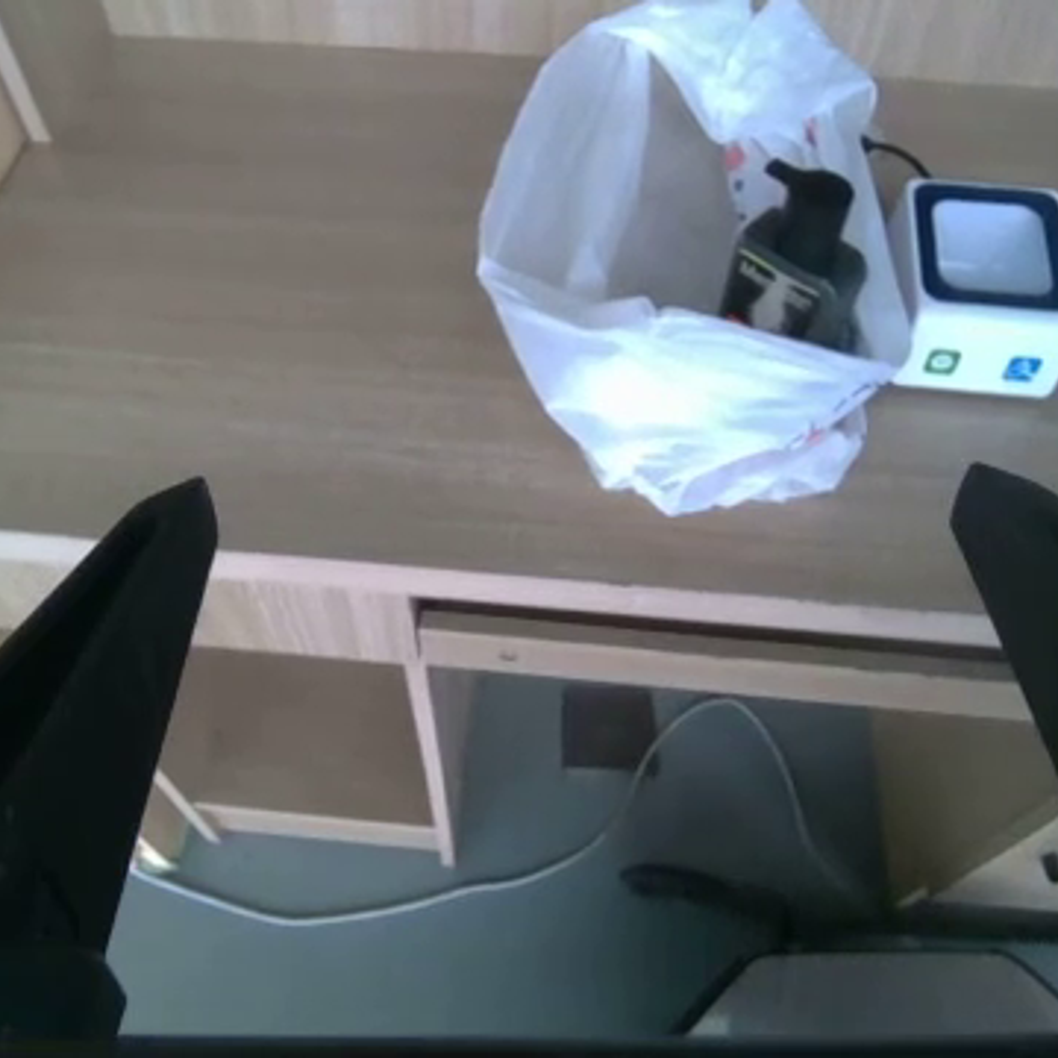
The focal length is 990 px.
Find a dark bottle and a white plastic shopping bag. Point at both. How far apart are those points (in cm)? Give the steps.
Dark bottle: pixel (797, 254), depth ≈ 46.9 cm
White plastic shopping bag: pixel (653, 383), depth ≈ 44.1 cm
Offset in the image plane ≈ 10.0 cm
Depth offset = 46.9 - 44.1 = 2.8 cm
Total distance = √(offset in the image plane² + depth offset²) = √(10.0² + 2.8²) = 10.4 cm
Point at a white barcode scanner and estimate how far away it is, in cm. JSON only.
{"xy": [983, 251], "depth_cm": 53.6}
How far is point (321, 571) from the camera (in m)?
0.495
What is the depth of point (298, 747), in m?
1.044
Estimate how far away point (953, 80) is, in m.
0.718
